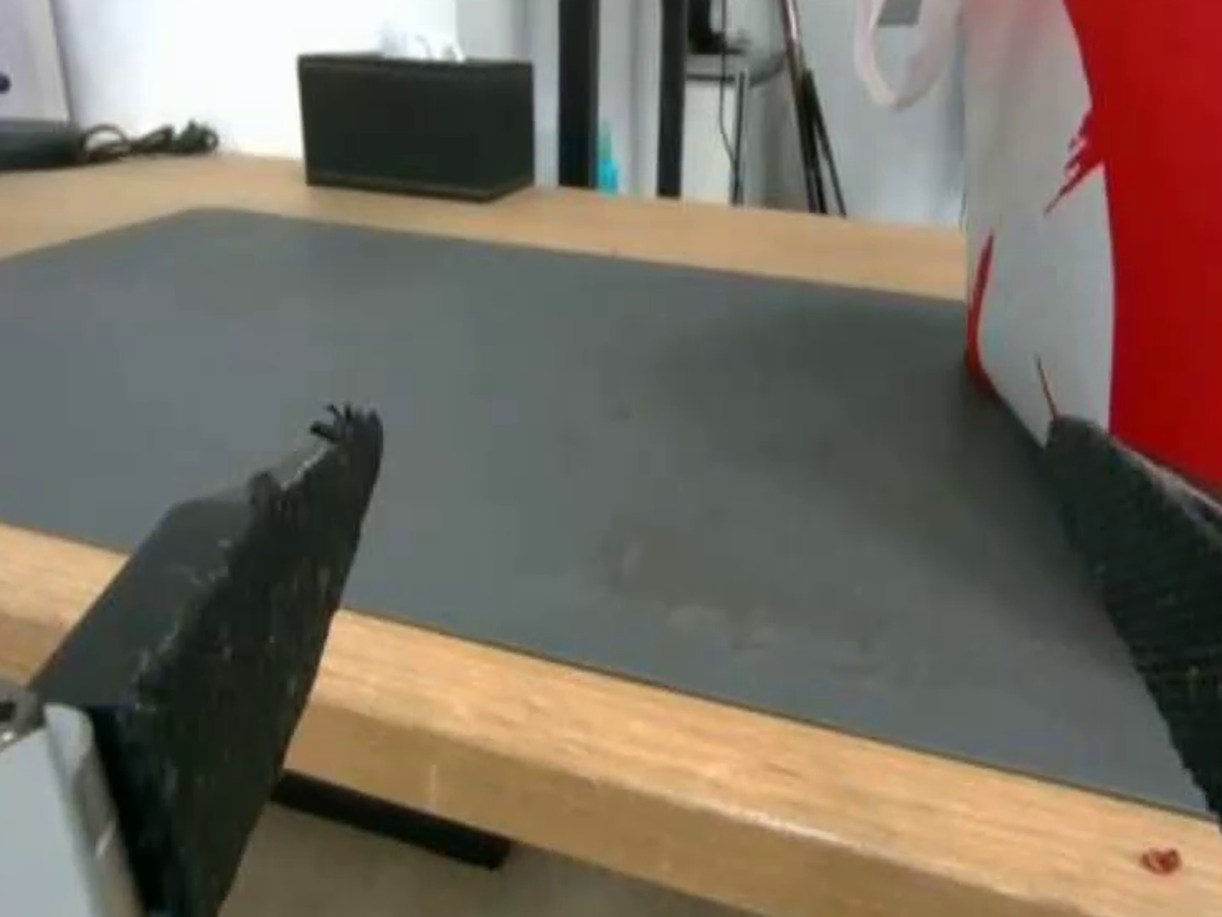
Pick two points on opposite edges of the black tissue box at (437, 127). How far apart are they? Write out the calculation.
True size ≈ 22.8 cm
Edge pixels: (303, 120), (532, 133)
Size in pixels = sqrt((532 - 303)^2 + (133 - 120)^2) = 229 px
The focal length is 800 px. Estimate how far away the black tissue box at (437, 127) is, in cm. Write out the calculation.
Depth = focal length * true size / size in pixels = 800 * 22.8 / 229 = 79.7 cm
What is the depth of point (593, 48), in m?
1.005
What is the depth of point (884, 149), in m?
2.894
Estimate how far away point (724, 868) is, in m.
0.225
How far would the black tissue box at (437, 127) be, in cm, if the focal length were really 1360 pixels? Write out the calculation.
Depth = focal length * true size / size in pixels = 1360 * 22.8 / 229 = 135.4 cm
